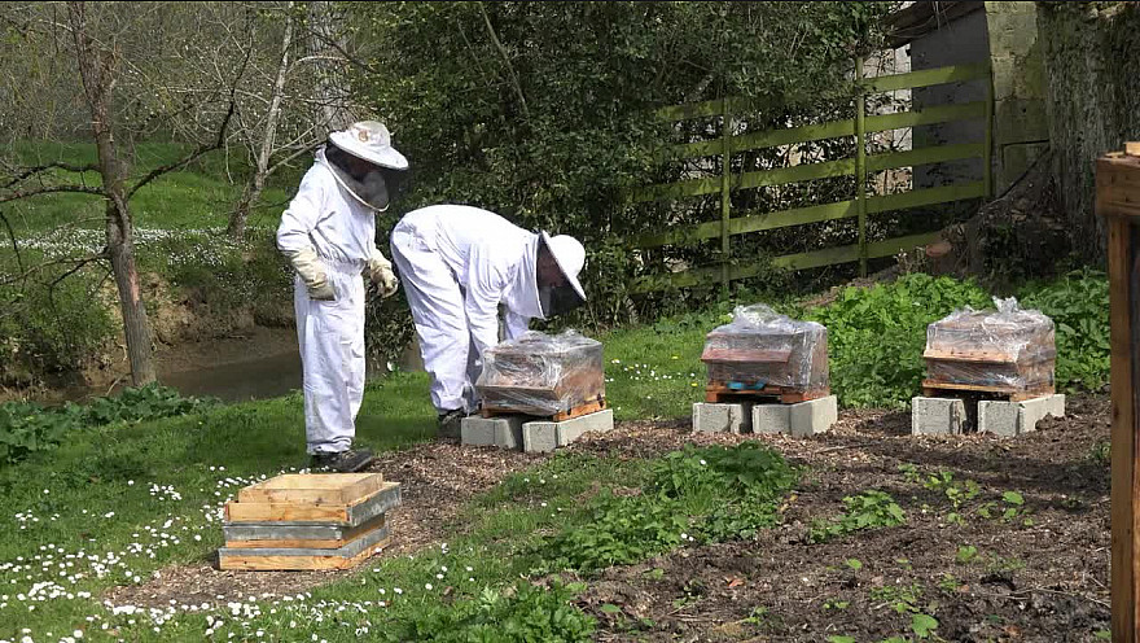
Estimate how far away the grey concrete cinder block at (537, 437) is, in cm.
892.2
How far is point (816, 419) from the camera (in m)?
8.609
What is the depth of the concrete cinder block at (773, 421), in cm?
870.3
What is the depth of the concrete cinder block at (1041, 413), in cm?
819.5
